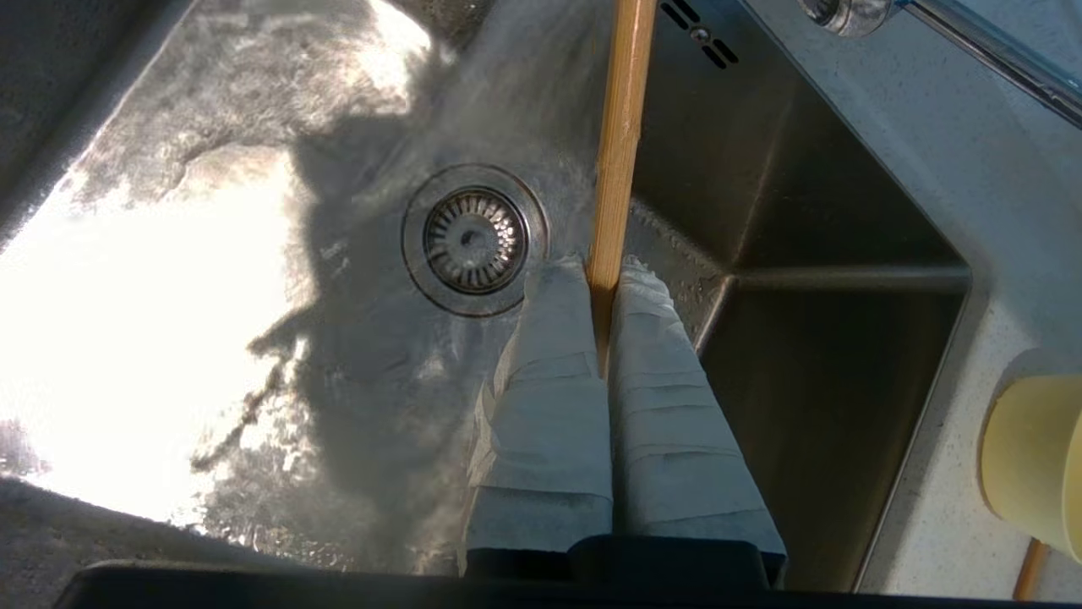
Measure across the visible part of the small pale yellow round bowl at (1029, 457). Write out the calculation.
True span ≈ 9.9 cm
Edge pixels: (1029, 376), (1029, 534)
Apparent span = 534 − 376 = 158 px
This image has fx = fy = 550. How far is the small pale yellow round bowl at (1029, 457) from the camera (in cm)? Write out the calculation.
Depth = focal length × true span ÷ apparent span = 550 × 9.9 ÷ 158 = 34.5 cm
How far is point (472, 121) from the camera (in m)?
0.404
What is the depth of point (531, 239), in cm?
43.6
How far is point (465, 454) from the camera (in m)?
0.424
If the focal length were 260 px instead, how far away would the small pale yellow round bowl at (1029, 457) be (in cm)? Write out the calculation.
Depth = focal length × true span ÷ apparent span = 260 × 9.9 ÷ 158 = 16.3 cm
